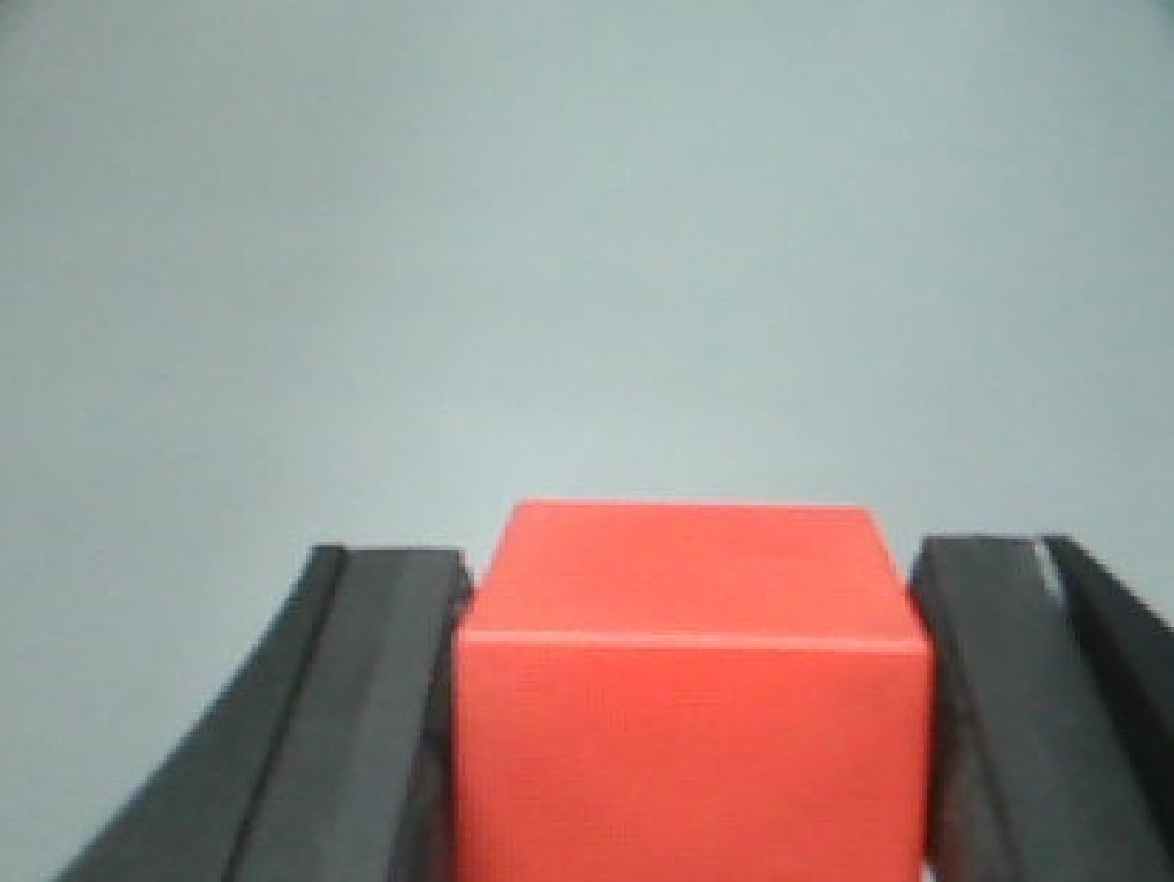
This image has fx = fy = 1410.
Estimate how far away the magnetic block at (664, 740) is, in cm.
10.4
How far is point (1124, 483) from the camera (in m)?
1.392
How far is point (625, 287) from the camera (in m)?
1.627
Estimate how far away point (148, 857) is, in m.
0.083
